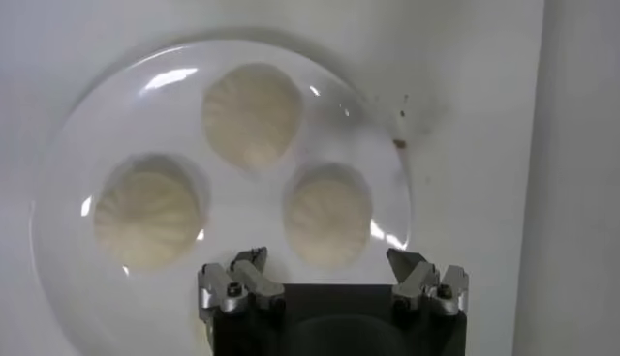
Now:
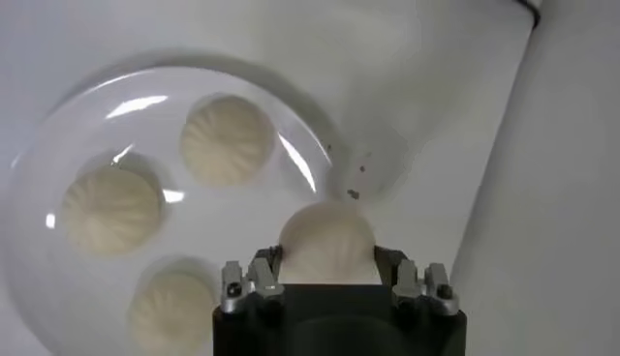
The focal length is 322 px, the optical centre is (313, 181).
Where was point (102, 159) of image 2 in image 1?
[125, 164]
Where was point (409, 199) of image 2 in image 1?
[462, 137]
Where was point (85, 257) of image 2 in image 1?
[131, 277]
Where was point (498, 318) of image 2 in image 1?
[605, 241]
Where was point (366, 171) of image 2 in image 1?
[408, 116]
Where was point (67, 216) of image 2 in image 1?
[101, 232]
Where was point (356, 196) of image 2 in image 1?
[403, 145]
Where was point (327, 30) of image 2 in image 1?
out of view
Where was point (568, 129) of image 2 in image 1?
out of view
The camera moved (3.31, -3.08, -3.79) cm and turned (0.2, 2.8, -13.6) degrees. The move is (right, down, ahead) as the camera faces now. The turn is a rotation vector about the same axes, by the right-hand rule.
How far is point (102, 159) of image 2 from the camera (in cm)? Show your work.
In image 1: (125, 164)
Lens distortion: small
Corrected for the turn = (125, 164) rotated by (-0.2, -2.8, 13.6) degrees = (113, 118)
Disparity in y = 118 - 159 = -41 px
Pixels from centre = 118 - 181 = -63 px
Depth = (focal length · move down - pixels from centre · move ahead) / disparity = (322 · (-3.08) - (-63) · (-3.79)) / (-41) = (-991.76 - 238.77) / (-41) = -1230.53 / (-41) = 30.0 cm
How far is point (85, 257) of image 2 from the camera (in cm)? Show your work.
In image 1: (131, 277)
Lens distortion: small
Corrected for the turn = (131, 277) rotated by (-0.2, -2.8, 13.6) degrees = (91, 232)
Disparity in y = 232 - 257 = -25 px
Pixels from centre = 232 - 181 = 51 px
Depth = (focal length · move down - pixels from centre · move ahead) / disparity = (322 · (-3.08) - 51 · (-3.79)) / (-25) = (-991.76 - (-193.29)) / (-25) = -798.47 / (-25) = 31.9 cm
